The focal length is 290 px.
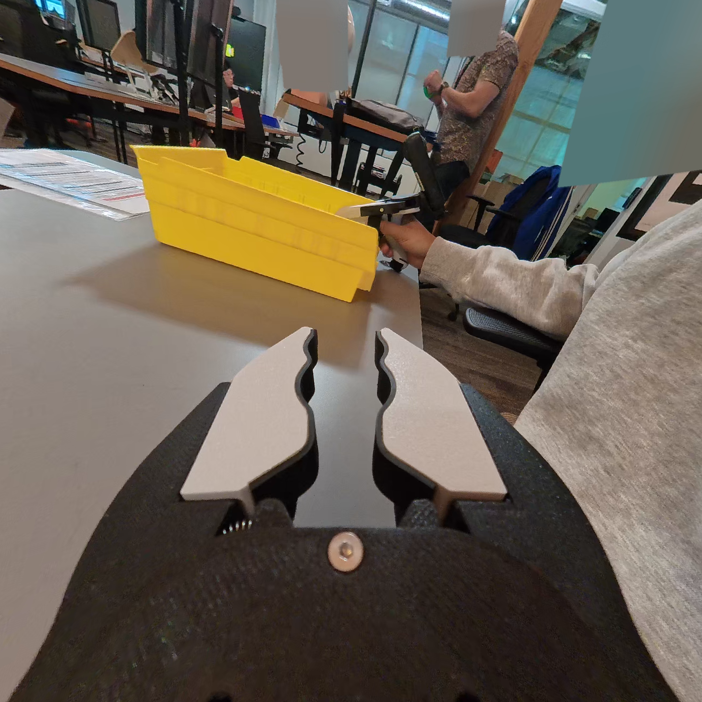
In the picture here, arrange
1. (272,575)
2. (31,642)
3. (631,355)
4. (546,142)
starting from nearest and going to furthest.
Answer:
(272,575), (31,642), (631,355), (546,142)

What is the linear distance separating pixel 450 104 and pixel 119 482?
229.8cm

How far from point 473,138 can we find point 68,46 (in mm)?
3796

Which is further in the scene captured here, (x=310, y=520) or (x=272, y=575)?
(x=310, y=520)

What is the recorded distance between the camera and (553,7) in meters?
1.861

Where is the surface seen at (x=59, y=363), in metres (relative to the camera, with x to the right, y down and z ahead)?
(-0.201, 0.008, 0.203)

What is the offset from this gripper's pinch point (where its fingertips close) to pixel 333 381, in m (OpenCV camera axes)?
(-0.014, 0.037, 0.121)

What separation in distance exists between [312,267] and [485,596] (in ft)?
1.209

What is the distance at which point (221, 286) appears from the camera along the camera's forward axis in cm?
34.3

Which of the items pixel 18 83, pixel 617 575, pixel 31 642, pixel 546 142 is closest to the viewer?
pixel 31 642

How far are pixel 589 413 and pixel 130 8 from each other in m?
7.914

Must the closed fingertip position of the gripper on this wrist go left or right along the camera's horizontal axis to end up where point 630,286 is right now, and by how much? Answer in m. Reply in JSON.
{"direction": "right", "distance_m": 0.215}

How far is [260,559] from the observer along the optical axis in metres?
0.049

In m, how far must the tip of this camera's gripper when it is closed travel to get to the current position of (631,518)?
0.192

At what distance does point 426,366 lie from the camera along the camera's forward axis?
100 millimetres

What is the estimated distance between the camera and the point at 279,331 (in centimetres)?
30.4

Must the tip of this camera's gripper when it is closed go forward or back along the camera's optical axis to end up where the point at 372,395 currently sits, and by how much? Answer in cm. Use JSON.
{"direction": "forward", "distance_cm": 12.1}

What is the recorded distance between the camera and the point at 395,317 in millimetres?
403

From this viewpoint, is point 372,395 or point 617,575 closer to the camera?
point 617,575

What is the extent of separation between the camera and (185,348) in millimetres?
247

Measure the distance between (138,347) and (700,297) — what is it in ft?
1.286

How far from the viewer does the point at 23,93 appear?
1.618 metres

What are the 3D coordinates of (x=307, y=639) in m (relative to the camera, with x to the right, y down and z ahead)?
(-0.006, 0.040, 0.041)

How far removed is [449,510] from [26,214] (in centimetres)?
53.5

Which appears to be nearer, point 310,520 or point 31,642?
point 31,642

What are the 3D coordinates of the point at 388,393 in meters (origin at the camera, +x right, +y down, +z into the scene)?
(0.012, 0.014, 0.099)

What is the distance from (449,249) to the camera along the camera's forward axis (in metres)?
0.468
